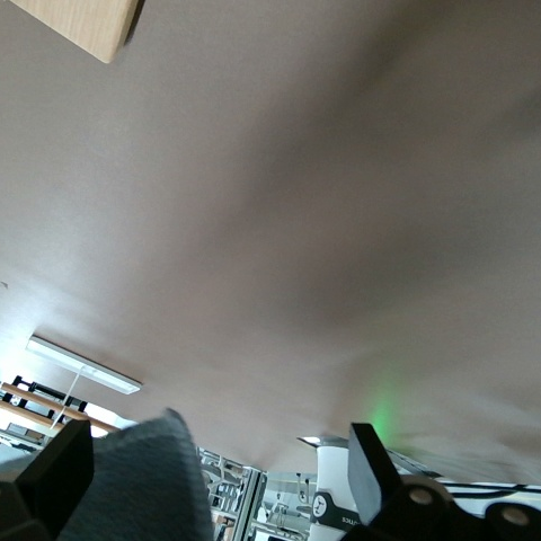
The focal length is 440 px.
[request] Estimate the left/right move needed to align the gripper with the cloth at (144, 490). Answer in cm.
[reply] 3.0 cm left.
[request] Robot, how far up or down in your own frame do you need to shift to line up with the cloth at (144, 490)? Answer in cm.
[reply] About 2.1 cm down.
